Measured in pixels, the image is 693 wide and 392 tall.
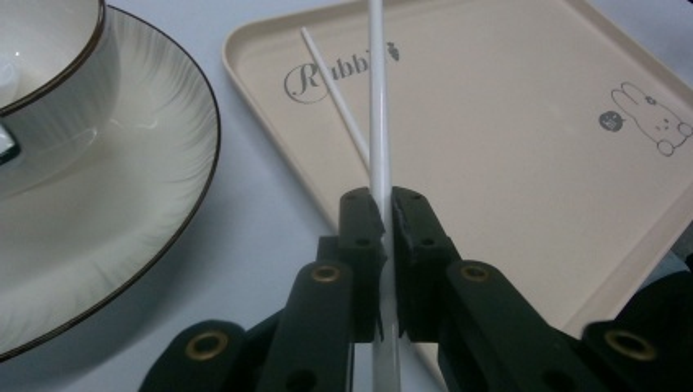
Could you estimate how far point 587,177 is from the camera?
253 mm

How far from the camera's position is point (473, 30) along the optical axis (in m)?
0.306

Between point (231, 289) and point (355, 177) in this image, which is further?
point (355, 177)

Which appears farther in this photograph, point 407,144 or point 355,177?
point 407,144

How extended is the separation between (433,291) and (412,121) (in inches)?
7.00

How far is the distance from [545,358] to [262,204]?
0.154m

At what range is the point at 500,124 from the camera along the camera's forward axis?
10.10 inches

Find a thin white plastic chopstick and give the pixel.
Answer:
(378,123)

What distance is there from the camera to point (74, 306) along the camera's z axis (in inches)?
5.02

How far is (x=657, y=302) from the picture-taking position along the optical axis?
29.5 cm

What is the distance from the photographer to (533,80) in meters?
0.293

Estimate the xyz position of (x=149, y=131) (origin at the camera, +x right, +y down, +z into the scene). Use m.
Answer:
(-0.100, -0.033, 0.178)

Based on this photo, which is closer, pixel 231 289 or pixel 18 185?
pixel 18 185

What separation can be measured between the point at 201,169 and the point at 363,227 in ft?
0.328

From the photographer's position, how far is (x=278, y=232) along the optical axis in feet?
0.586

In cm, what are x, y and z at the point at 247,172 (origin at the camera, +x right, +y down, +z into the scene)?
(-5.3, -1.3, 19.0)

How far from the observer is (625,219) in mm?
241

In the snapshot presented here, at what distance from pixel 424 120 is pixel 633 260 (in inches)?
6.24
